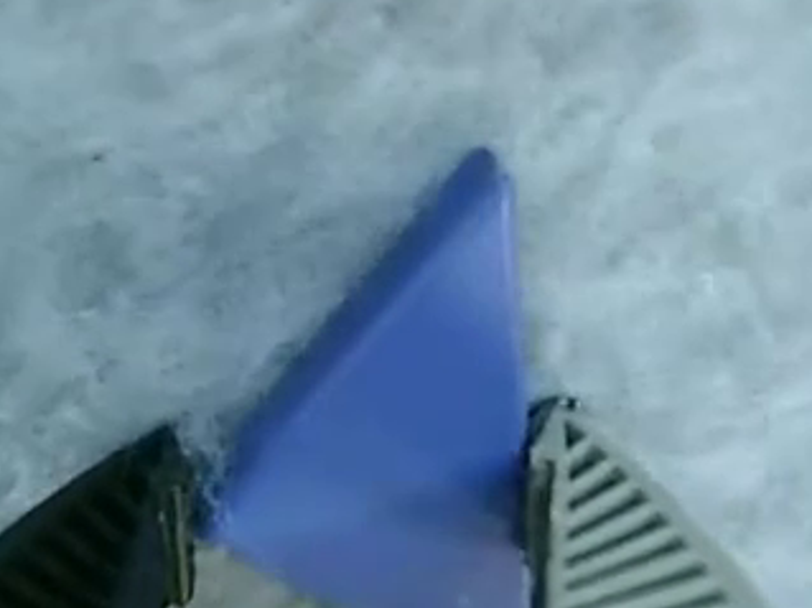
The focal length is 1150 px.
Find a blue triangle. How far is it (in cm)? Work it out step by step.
Pixel: (367, 489)
Endpoints: (255, 413), (525, 413)
Span in pixels = 525 - 255 = 270 px
Real span ≈ 2.7 cm
Distance = focal length × real span / span in pixels = 1150 × 2.7 / 270 = 11.5 cm
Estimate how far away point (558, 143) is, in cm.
10.4
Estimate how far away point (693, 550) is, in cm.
10.0
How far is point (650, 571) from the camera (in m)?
0.098
